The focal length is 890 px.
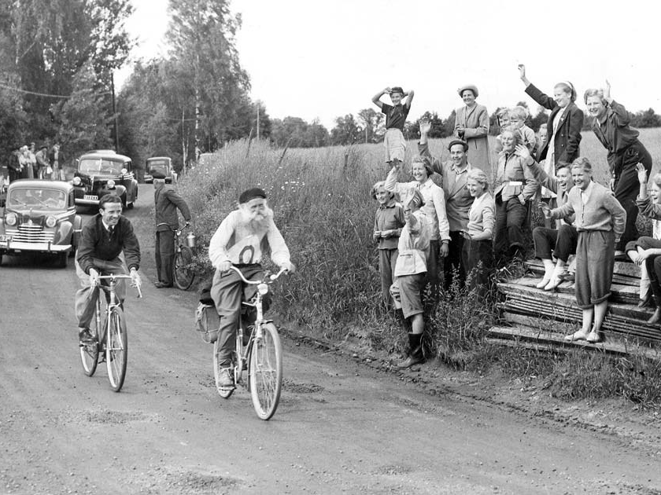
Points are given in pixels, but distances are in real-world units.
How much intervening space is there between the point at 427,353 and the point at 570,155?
3241 mm

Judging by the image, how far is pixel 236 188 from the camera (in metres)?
21.3

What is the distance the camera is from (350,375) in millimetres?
10872

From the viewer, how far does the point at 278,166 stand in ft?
68.9

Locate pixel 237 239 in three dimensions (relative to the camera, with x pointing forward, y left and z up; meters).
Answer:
(9.04, 0.94, 0.08)

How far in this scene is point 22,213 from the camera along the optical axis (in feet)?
67.9

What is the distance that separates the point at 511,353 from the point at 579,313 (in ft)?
2.99

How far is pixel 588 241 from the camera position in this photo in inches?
373

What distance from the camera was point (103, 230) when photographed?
10182mm

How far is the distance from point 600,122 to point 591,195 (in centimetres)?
172

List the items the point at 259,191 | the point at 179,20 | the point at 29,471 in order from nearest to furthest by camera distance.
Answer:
1. the point at 29,471
2. the point at 259,191
3. the point at 179,20

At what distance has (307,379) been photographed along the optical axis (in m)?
10.5

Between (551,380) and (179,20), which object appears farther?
(179,20)

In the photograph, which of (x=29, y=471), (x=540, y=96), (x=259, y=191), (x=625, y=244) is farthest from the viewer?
(x=540, y=96)

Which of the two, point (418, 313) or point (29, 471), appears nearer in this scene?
point (29, 471)

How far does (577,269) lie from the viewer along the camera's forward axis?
9587mm

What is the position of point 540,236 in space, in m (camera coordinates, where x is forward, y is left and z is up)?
(10.68, -2.53, 0.13)

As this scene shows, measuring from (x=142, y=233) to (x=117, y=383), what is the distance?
18596 mm

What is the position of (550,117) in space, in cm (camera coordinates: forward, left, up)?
(1190, -296, 175)

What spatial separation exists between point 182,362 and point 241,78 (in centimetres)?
5951

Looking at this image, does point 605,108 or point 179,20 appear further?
point 179,20

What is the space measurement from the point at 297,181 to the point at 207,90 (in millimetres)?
51449

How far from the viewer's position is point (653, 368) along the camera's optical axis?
28.3 feet
